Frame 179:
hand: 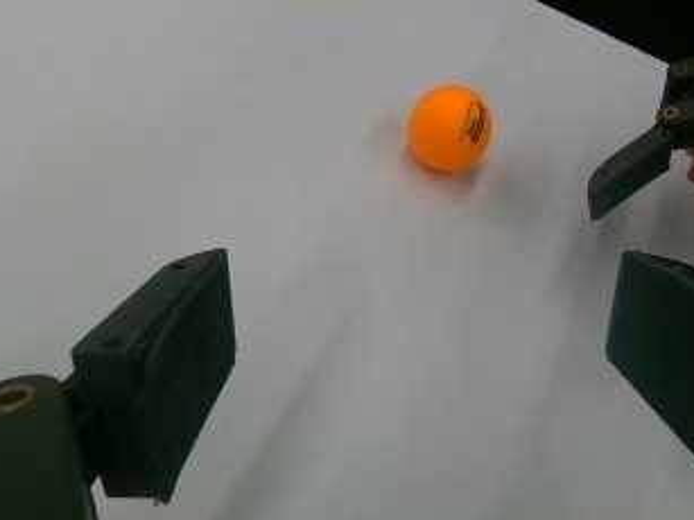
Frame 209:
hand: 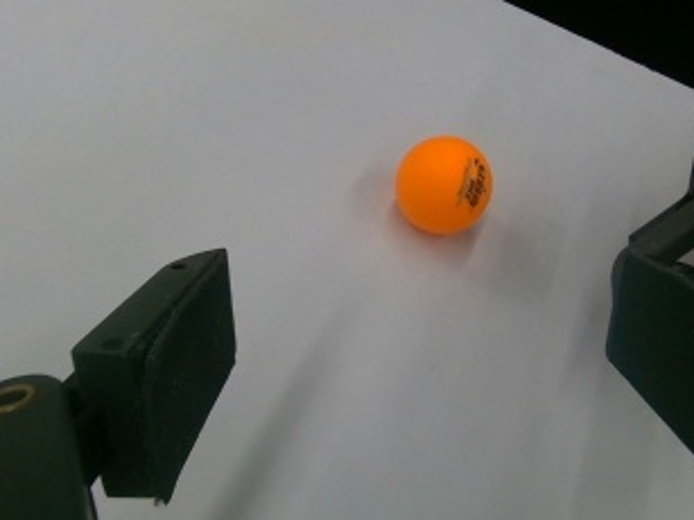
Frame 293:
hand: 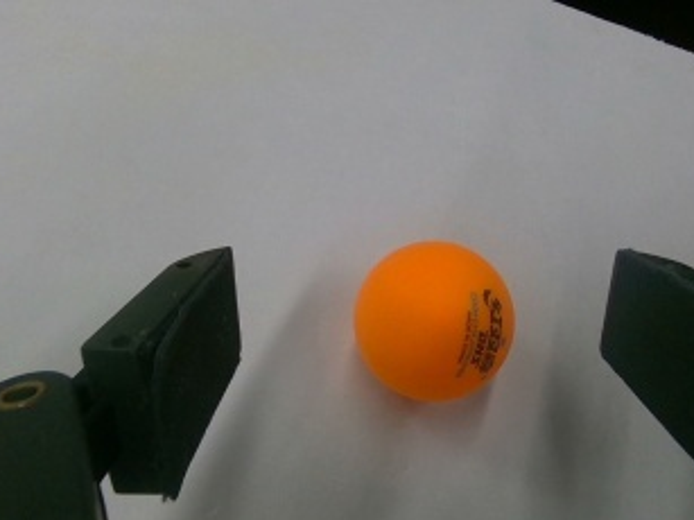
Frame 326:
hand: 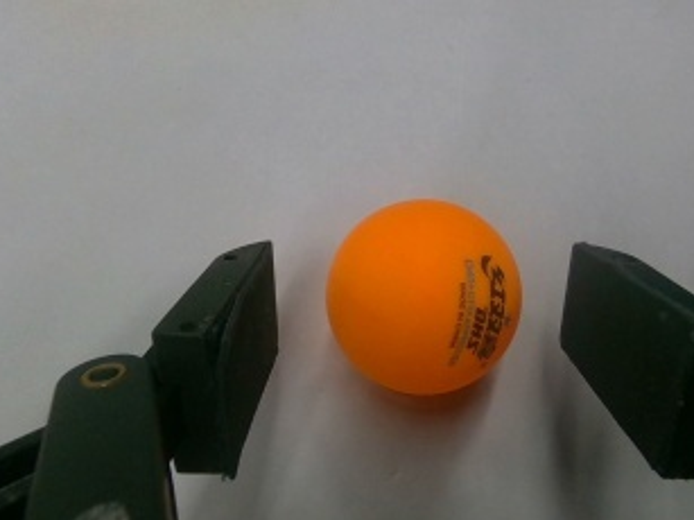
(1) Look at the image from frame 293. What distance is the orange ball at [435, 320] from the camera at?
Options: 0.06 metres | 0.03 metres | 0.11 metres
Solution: 0.11 metres
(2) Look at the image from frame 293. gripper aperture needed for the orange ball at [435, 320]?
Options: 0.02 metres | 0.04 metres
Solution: 0.04 metres
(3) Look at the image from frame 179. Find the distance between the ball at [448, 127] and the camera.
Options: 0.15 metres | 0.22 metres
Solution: 0.22 metres
